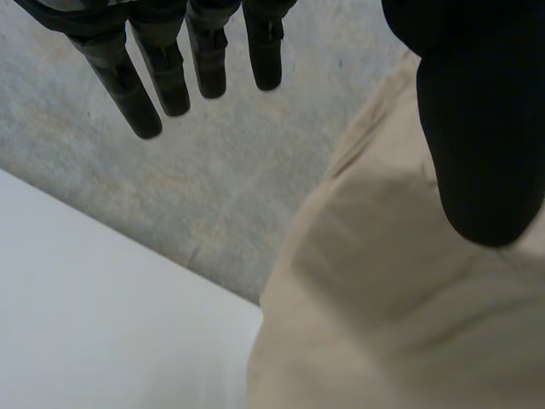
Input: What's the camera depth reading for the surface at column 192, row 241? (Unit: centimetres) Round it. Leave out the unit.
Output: 46
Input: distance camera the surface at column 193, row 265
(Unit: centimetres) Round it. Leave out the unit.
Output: 46
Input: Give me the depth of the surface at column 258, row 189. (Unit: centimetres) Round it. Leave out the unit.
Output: 47
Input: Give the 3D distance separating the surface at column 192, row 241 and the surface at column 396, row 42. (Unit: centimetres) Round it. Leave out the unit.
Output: 40
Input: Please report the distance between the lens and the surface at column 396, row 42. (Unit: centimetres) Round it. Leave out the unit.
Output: 46
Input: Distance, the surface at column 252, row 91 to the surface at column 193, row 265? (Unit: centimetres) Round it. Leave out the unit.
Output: 25
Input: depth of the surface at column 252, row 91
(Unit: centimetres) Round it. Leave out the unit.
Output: 45
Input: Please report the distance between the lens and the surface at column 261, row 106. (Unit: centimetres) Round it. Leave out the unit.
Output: 45
